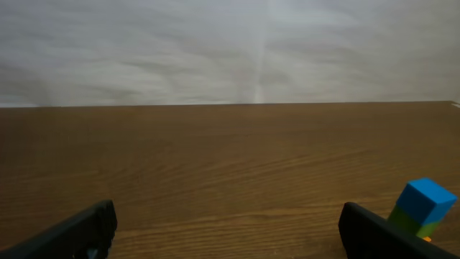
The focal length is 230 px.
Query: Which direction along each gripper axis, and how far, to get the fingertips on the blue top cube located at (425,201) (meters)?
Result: Go 0.180 m to the right, 0.080 m down and 0.103 m forward.
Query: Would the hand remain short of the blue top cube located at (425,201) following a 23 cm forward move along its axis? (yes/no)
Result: No
